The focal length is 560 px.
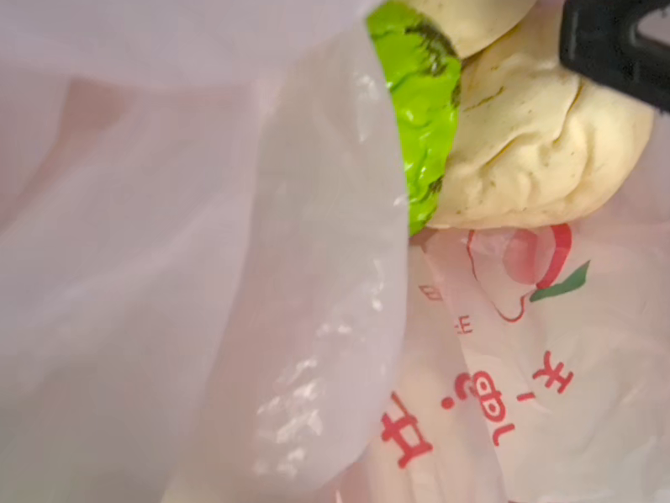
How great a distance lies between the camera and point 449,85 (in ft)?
0.539

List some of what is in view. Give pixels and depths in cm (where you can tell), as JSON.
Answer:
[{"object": "green bumpy ball", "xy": [414, 121]}, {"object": "cream ball", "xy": [527, 146], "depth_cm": 17.3}]

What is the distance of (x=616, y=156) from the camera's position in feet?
0.586

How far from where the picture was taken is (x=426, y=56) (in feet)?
0.524

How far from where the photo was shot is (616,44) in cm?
12.9

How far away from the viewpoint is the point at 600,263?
0.734 feet

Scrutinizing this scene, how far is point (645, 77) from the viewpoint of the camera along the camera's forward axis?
0.128 meters

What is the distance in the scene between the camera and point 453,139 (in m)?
0.178
